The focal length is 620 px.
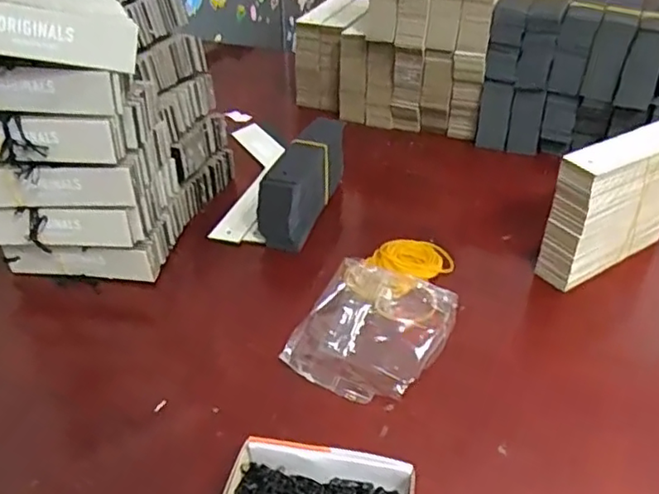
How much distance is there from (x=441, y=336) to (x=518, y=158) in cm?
33.9

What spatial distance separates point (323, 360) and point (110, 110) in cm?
22.7

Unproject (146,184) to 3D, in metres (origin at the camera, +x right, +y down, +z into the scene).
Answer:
(-0.144, -0.049, 0.489)

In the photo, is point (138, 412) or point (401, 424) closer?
point (401, 424)

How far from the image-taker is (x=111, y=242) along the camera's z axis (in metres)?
0.482

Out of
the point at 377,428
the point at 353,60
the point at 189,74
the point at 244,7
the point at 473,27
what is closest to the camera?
the point at 377,428

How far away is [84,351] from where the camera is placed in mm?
539

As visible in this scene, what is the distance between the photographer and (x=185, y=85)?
21.82 inches

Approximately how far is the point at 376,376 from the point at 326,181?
0.225 meters

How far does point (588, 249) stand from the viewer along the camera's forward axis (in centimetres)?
48.8

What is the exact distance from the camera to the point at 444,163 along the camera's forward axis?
28.33 inches

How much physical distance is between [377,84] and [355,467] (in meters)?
0.481

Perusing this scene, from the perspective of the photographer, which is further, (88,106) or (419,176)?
(419,176)

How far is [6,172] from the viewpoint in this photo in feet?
1.469

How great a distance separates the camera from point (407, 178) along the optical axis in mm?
723

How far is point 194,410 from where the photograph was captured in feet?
2.021

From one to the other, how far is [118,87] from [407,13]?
34.2 centimetres

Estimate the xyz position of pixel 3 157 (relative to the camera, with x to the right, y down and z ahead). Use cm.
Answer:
(-23.4, -6.4, 44.4)

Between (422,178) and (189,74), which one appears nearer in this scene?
(189,74)

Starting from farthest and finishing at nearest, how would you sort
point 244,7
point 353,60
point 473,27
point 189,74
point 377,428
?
1. point 244,7
2. point 353,60
3. point 473,27
4. point 189,74
5. point 377,428

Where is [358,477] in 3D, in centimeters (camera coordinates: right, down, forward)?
(1.6, 12.9, 34.7)

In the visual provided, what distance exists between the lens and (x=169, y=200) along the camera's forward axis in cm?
53.3

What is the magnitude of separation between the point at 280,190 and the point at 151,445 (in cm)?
29.7
